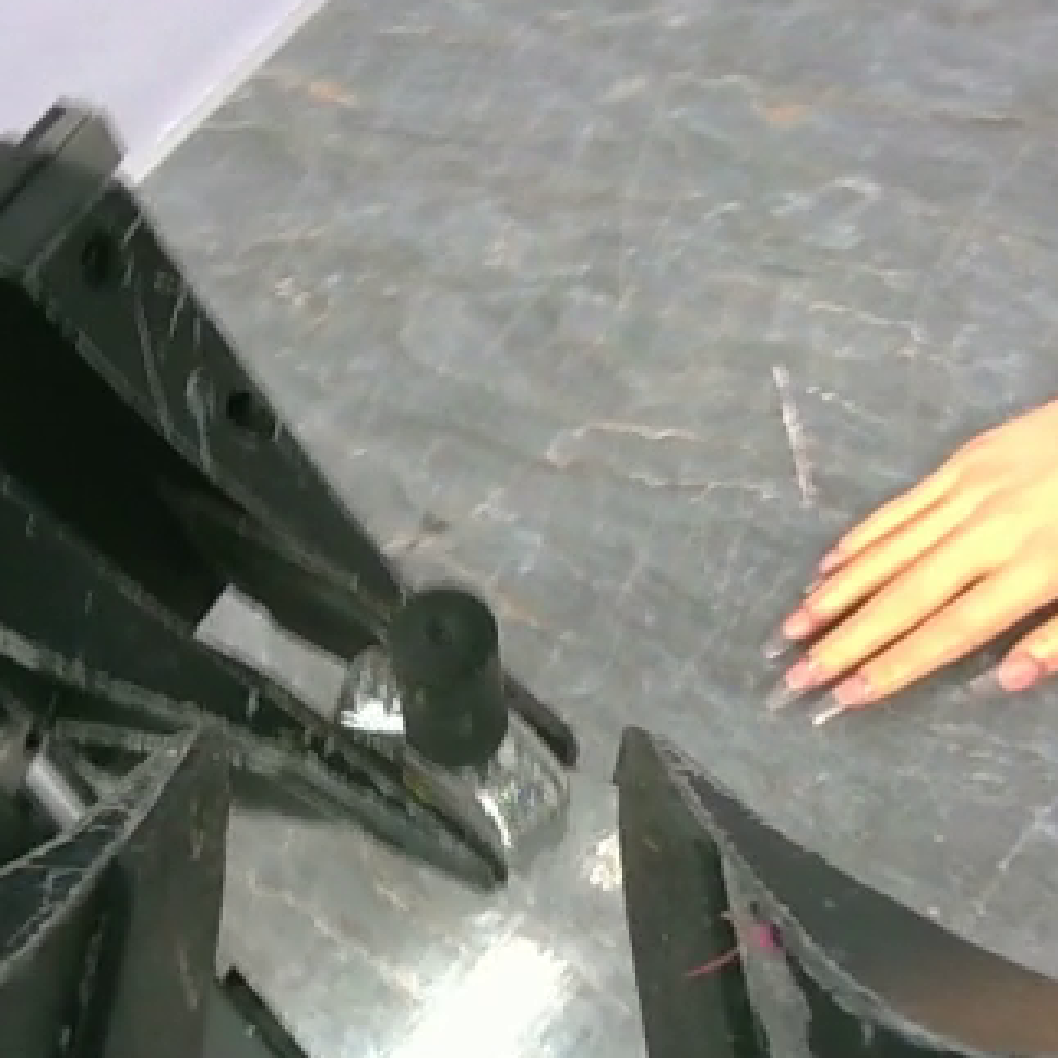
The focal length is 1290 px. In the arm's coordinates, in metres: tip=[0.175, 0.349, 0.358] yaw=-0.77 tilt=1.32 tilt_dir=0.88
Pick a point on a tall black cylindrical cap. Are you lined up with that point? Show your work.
Tall black cylindrical cap: pixel (440, 637)
Going straight down, the gripper lands at: (724, 1042)
Error right in the picture: about 0.000 m
Error up in the picture: about 0.019 m
Picture right, in the arm's axes = (cos(yaw), sin(yaw)) = (cos(-0.77), sin(-0.77)) = (0.718, -0.696)
Picture up, in the arm's axes = (-sin(yaw), cos(yaw)) = (0.696, 0.718)
Move = error right * picture right + error up * picture up = 0.000 * (0.718, -0.696) + 0.019 * (0.696, 0.718) = (0.013, 0.014) m
Goal = tip + move = (0.175, 0.349) + (0.013, 0.014) = (0.188, 0.363) m
Length of the move = sqrt(0.013^2 + 0.014^2) = 0.019 m
Lined up (within 0.02 m)? 0.019 < 0.02, so yes
